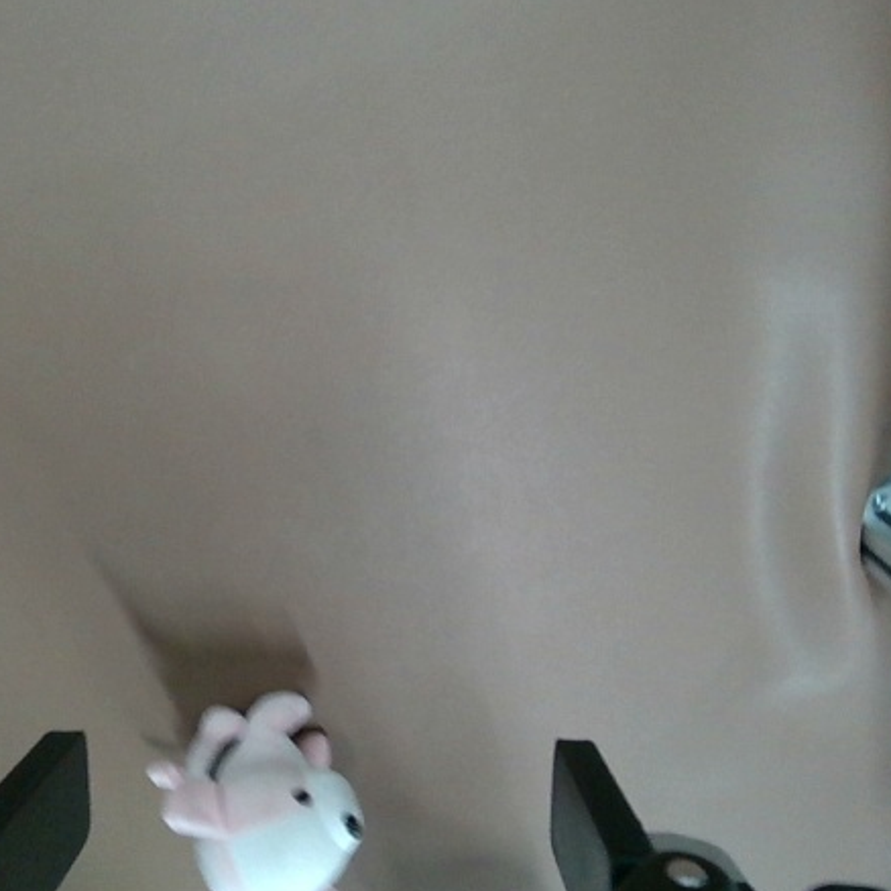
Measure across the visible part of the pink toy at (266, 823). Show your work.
Actual size ≈ 11.2 cm
Opposite edges: (198, 858), (349, 783)
Size in pixels = √((349 - 198)² + (858 - 783)²) = 169 px
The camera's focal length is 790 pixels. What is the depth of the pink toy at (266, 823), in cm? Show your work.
Depth = focal length × actual size / size in pixels = 790 × 11.2 / 169 = 52.4 cm
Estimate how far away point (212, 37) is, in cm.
41.5
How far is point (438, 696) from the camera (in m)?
0.639
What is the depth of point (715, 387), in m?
0.525
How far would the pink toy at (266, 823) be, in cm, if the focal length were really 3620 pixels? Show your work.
Depth = focal length × actual size / size in pixels = 3620 × 11.2 / 169 = 239.9 cm
